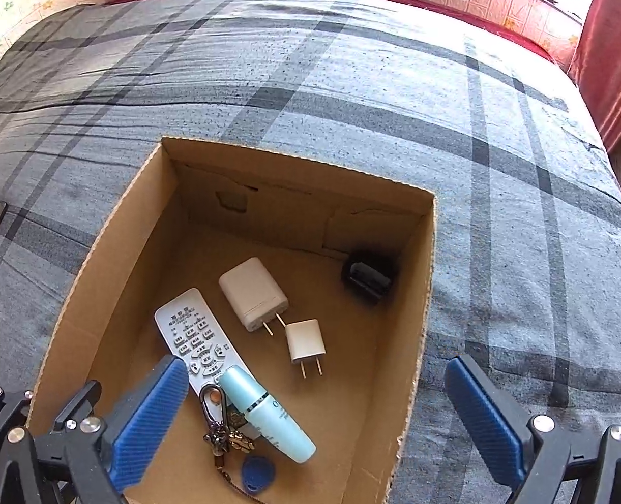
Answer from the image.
The photo places the bed at 324,66 at a depth of 46.0 centimeters.
Along the camera's viewing axis, pixel 315,174 is 21.4 centimeters out.
The depth of pixel 362,250 is 27.3 centimeters.
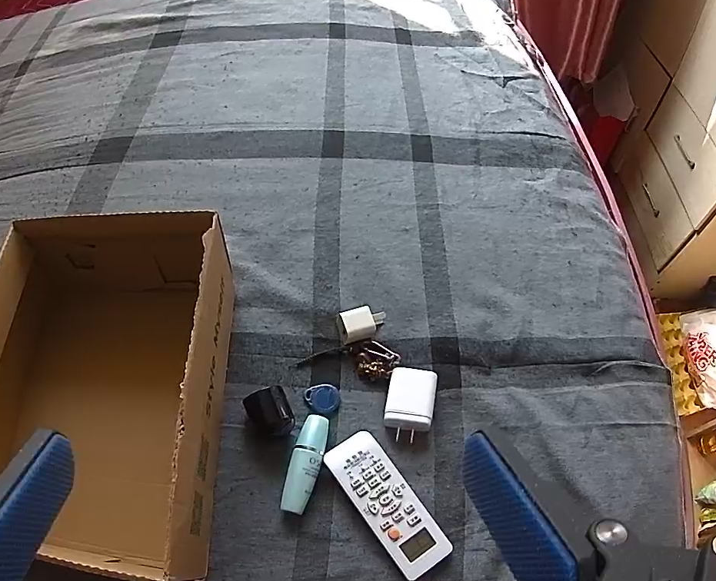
The photo places the white remote at 388,505 at a depth of 36.1 centimeters.
Along the camera's viewing axis, the grey plaid bed at 358,132 is 60.8 centimeters out.
The depth of pixel 553,70 is 118.5 centimeters.
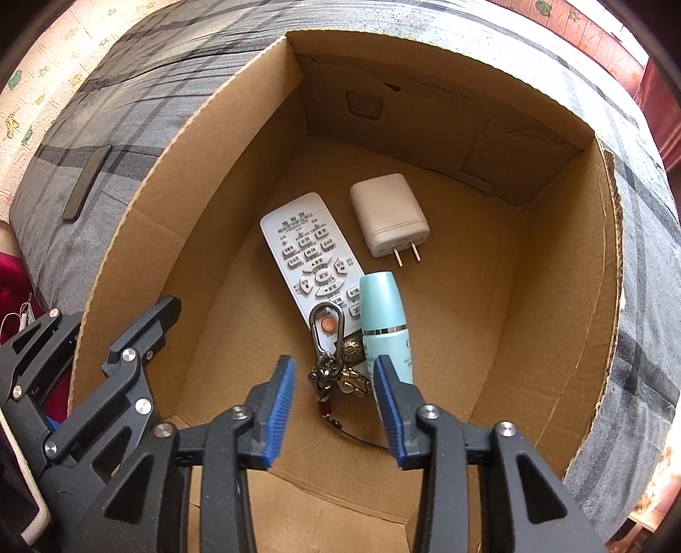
The photo places pixel 208,363 at a depth of 18.2 centimeters.
Along the camera's viewing axis, pixel 480,450 is 6.3 centimeters out.
The depth of the box at 554,297 is 11.0 centimeters.
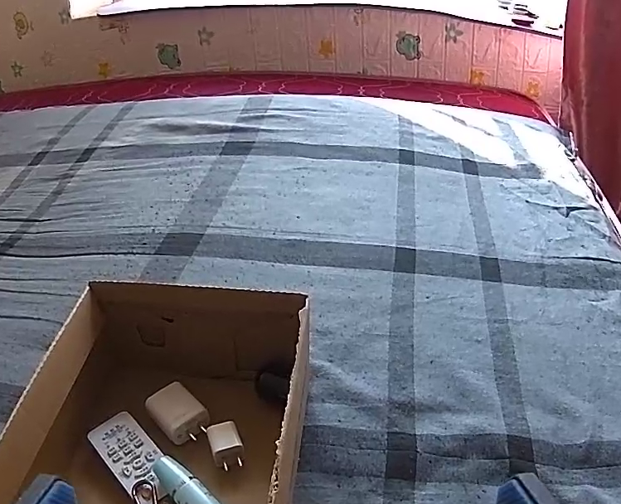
The photo places pixel 70,208 at a depth of 79.2 centimeters.
Along the camera's viewing axis, pixel 387,3 is 128.8 centimeters out.
The depth of pixel 342,349 is 53.6 centimeters.
